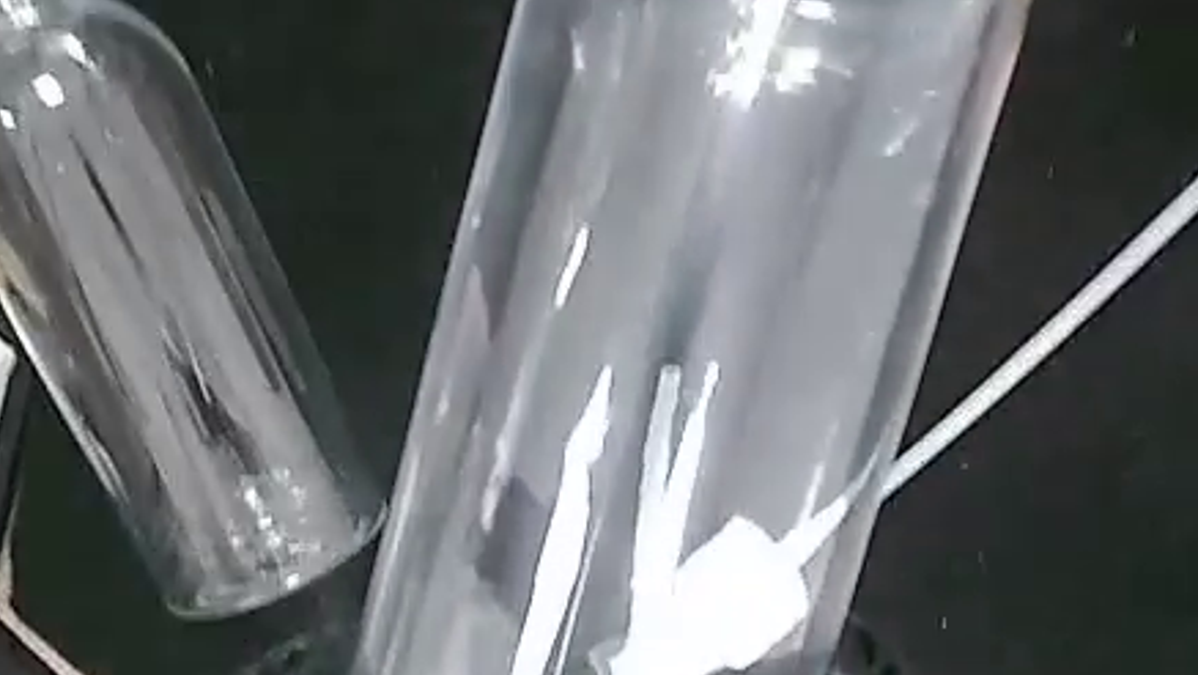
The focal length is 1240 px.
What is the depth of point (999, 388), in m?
0.220
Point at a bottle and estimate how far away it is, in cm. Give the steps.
Position in the image: (72, 144)
Opposite edges: (3, 300), (236, 178)
Size in pixels = sqrt((236 - 3)**2 + (300 - 178)**2) = 263 px
Real size ~ 4.1 cm
Depth = focal length * real size / size in pixels = 1240 * 4.1 / 263 = 19.3 cm
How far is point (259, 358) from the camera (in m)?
0.201
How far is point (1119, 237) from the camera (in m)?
0.209
